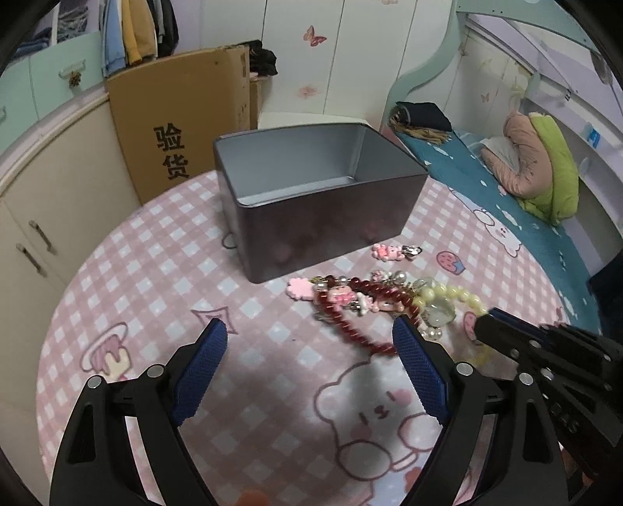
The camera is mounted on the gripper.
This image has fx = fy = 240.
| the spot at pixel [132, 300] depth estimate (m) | 0.143 |
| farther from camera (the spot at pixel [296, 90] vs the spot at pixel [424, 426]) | spot at pixel [296, 90] |
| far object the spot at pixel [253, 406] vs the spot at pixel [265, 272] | spot at pixel [265, 272] |
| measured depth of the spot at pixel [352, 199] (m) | 0.141 |
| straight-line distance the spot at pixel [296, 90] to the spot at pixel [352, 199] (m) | 1.369 |
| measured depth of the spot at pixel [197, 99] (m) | 0.541 |
